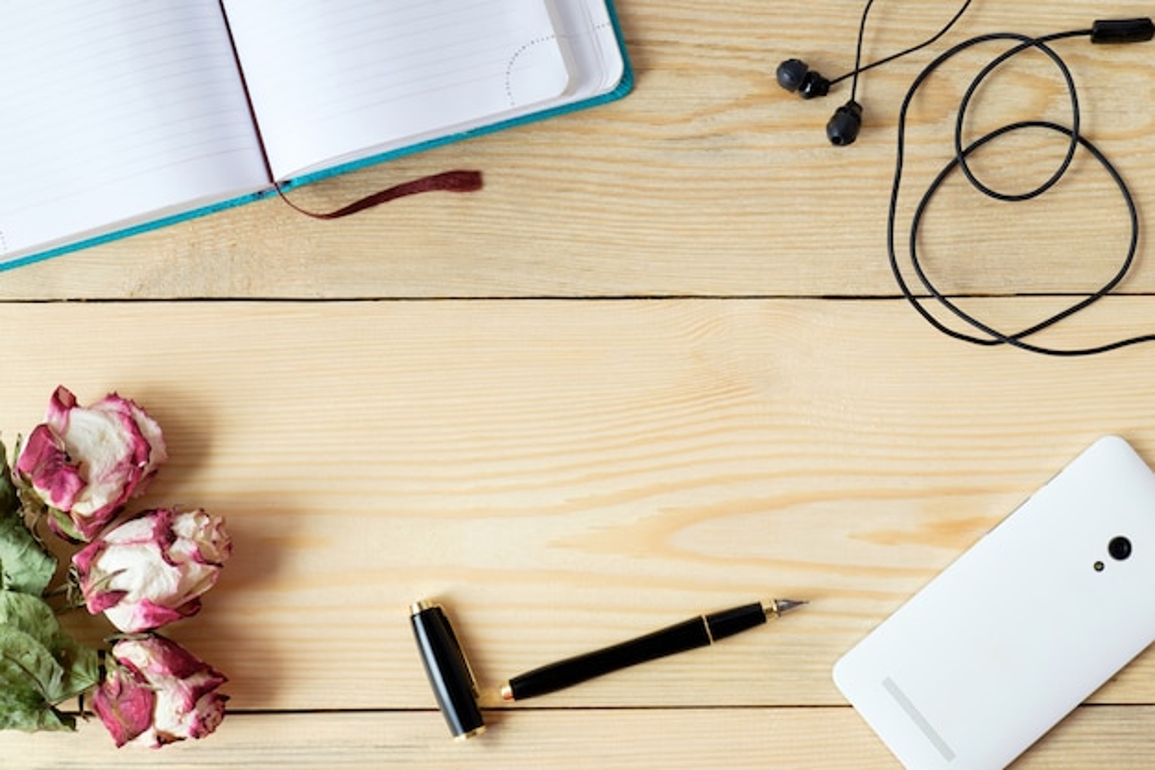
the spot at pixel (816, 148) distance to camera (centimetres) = 72.7
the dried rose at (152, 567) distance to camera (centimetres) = 67.6
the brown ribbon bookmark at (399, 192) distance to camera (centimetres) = 72.6
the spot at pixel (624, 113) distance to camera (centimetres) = 72.7
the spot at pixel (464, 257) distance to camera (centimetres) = 72.7
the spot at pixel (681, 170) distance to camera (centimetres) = 72.7
